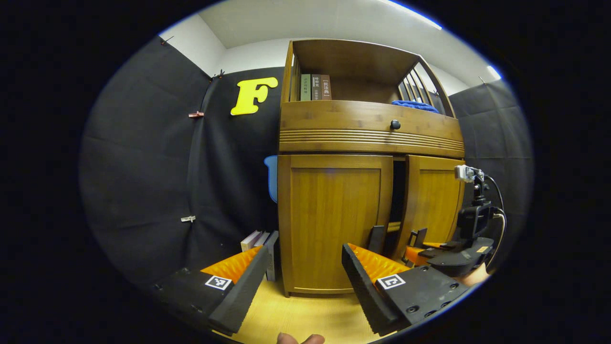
camera-to-point (x=247, y=207) distance = 80.6cm
camera depth of the shoe cabinet at (x=367, y=134) = 33.5cm
